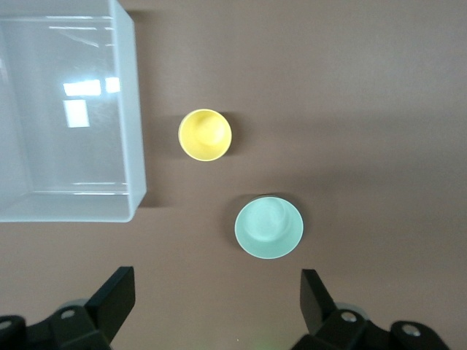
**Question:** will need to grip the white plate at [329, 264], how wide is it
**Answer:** I can't tell, because I don't see any white plate.

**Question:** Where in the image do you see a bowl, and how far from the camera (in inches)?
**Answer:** [268, 227], 21.4 inches

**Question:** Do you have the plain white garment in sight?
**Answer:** no

